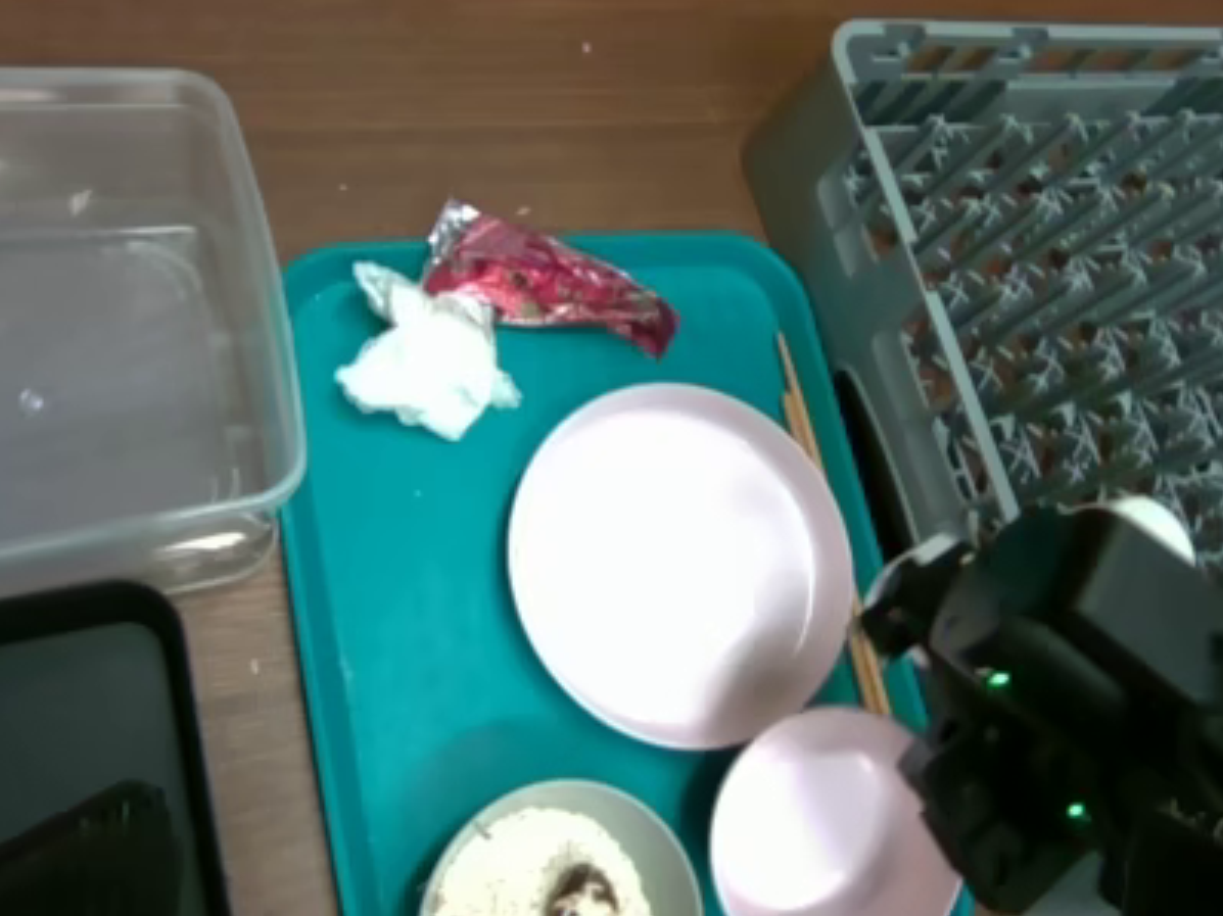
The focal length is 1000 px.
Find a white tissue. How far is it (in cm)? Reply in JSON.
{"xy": [427, 375], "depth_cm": 47.1}
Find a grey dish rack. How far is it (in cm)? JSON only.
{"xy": [1117, 231], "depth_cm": 67.7}
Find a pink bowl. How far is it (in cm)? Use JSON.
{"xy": [835, 883], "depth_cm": 47.8}
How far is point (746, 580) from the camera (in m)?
0.528
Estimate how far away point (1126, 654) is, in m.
0.260
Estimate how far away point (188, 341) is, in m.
0.464
